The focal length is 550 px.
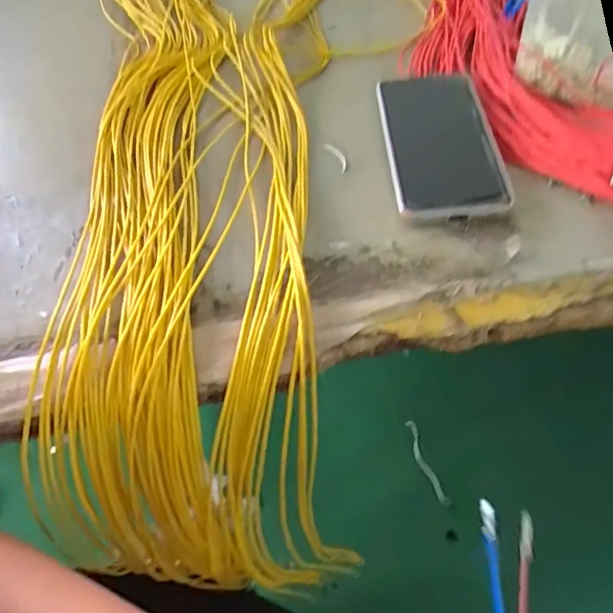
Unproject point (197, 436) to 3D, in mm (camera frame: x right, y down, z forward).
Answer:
(-59, 70, 295)

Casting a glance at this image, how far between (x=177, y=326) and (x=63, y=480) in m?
0.105

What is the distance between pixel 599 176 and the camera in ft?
1.220

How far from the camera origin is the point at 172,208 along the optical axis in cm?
35.7

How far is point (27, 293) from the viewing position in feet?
1.083

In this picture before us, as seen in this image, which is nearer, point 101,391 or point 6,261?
point 101,391

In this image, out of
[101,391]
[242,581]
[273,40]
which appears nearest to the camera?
[101,391]

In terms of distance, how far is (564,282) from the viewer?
0.329 meters

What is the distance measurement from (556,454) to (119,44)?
1037 mm

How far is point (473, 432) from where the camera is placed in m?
1.099

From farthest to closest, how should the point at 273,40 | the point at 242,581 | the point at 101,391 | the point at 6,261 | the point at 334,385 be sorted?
the point at 334,385 → the point at 273,40 → the point at 242,581 → the point at 6,261 → the point at 101,391

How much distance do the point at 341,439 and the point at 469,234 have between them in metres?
0.789

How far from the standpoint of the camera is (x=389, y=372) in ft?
3.441

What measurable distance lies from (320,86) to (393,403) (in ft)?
2.360

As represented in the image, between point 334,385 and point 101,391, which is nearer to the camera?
point 101,391

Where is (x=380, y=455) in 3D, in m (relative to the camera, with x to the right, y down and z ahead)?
(0.147, 0.297, 1.091)

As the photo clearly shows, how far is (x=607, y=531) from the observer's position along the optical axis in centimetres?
105.0

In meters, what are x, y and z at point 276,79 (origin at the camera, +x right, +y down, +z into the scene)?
(-0.026, -0.197, 0.475)

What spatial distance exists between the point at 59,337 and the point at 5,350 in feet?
0.099

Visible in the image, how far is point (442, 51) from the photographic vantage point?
1.589 feet

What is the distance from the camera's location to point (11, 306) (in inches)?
12.93

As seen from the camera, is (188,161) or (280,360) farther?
(188,161)

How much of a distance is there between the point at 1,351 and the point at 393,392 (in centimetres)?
84.4
